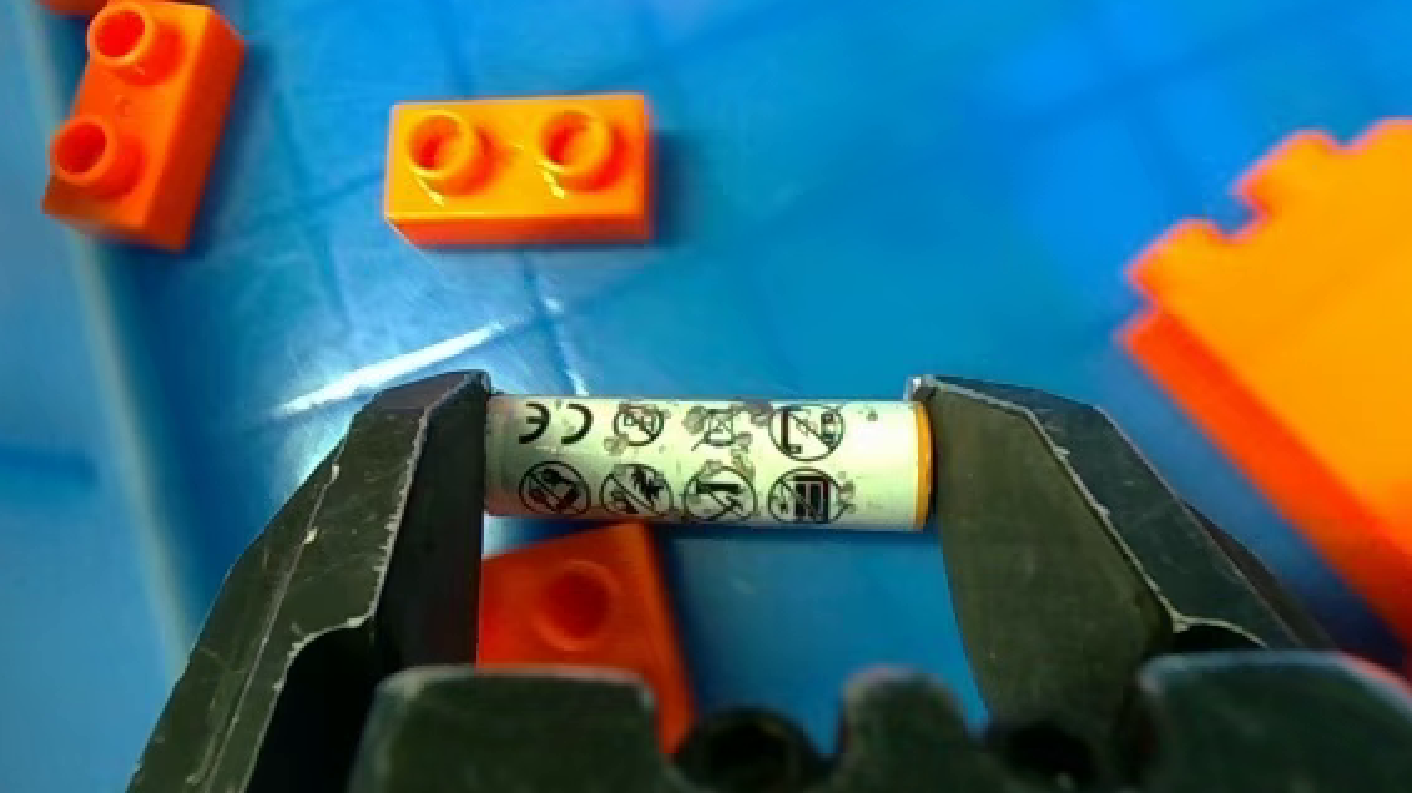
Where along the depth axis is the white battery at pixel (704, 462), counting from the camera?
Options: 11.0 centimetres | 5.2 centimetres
11.0 centimetres
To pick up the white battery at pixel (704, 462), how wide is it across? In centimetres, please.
1.4 centimetres
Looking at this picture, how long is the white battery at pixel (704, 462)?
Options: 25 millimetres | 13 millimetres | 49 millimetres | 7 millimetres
49 millimetres
